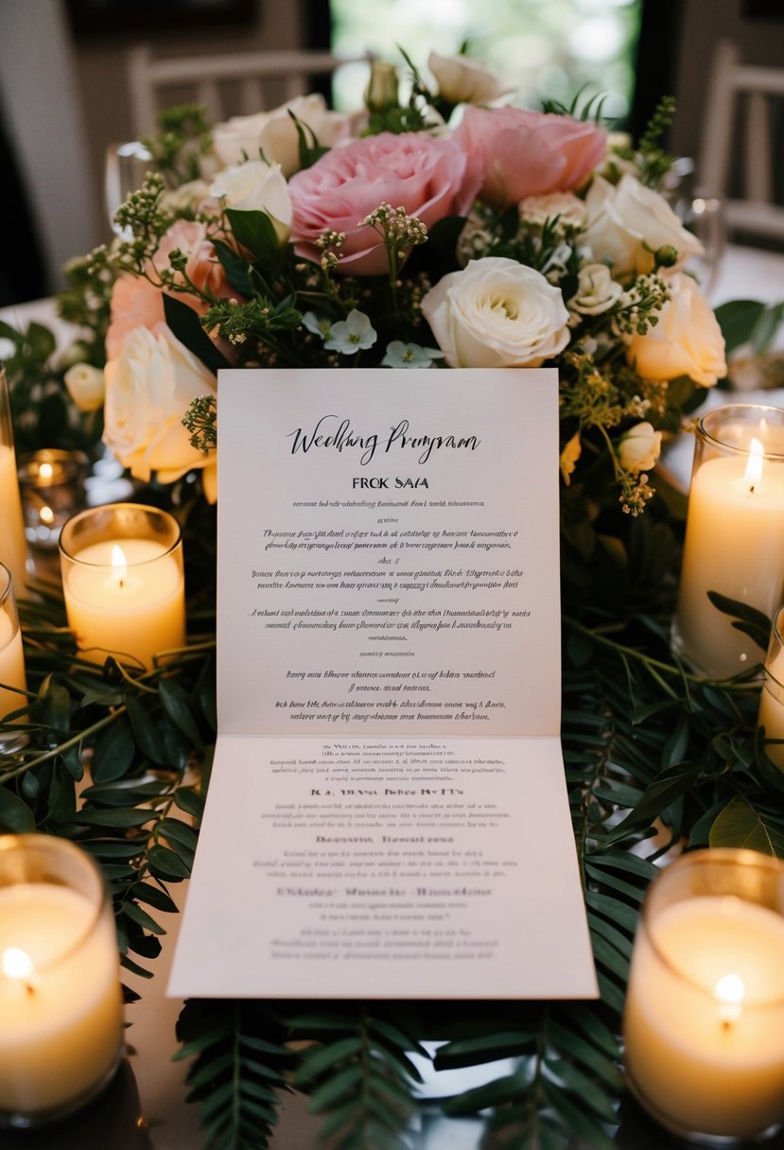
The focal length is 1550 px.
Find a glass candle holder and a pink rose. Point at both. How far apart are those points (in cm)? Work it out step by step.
Glass candle holder: pixel (124, 582), depth ≈ 73.9 cm
Pink rose: pixel (374, 185), depth ≈ 71.7 cm
Difference across the image ≈ 21.9 cm
Depth difference = 73.9 - 71.7 = 2.2 cm
Total distance = √(difference across the image² + depth difference²) = √(21.9² + 2.2²) = 22.0 cm
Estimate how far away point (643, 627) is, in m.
0.790
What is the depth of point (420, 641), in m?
0.704
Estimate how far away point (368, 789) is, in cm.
67.6
